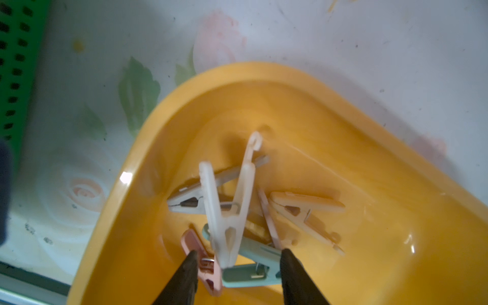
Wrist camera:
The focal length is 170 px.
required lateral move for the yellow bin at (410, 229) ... right
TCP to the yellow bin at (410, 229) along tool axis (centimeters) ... 4.6
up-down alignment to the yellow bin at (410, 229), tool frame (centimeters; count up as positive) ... -2.9
